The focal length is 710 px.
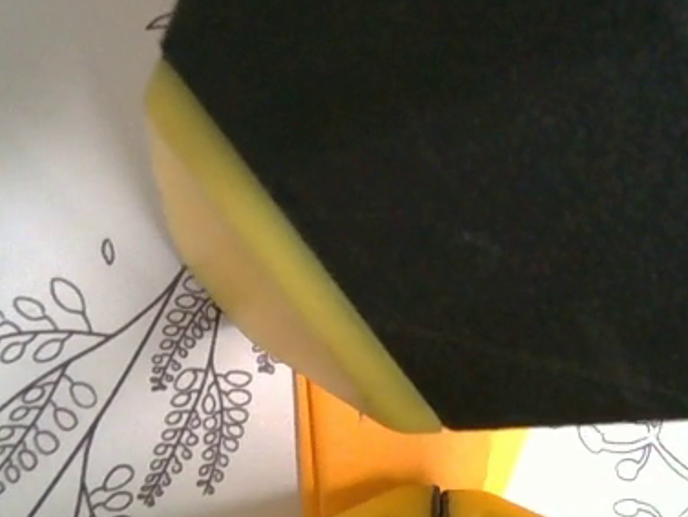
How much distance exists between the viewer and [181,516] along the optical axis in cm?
8.7

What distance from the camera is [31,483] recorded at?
83 millimetres

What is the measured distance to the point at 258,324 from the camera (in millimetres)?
74

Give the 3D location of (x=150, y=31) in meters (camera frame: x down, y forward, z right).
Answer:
(-0.028, 0.093, -0.024)

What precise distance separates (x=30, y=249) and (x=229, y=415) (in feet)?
0.10

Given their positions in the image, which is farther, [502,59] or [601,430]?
[601,430]

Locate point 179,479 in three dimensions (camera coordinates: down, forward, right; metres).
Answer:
(0.027, 0.088, -0.019)

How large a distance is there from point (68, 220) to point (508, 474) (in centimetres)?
6.6

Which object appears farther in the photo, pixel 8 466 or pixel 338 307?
pixel 8 466

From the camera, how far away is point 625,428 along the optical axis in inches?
4.15

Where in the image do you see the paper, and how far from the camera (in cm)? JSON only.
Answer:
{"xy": [331, 450], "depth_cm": 9.2}

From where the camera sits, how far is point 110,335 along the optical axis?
87 millimetres

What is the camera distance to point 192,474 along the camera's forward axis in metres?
0.09

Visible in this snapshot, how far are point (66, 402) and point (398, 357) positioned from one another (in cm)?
4.8

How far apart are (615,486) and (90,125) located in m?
0.09

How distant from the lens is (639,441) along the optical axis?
10.6 centimetres

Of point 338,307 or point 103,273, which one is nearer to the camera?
point 338,307

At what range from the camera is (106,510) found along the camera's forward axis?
0.09 metres
